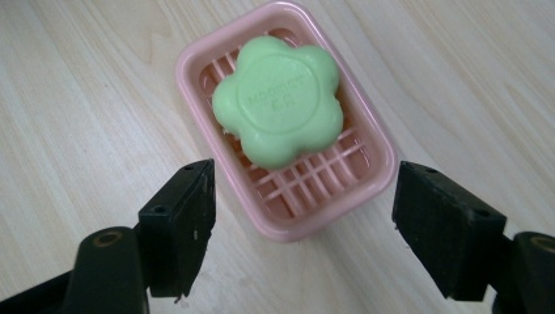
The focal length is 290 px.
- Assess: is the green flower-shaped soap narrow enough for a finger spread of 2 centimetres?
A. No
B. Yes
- A
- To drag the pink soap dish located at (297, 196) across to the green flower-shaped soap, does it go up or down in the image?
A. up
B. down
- A
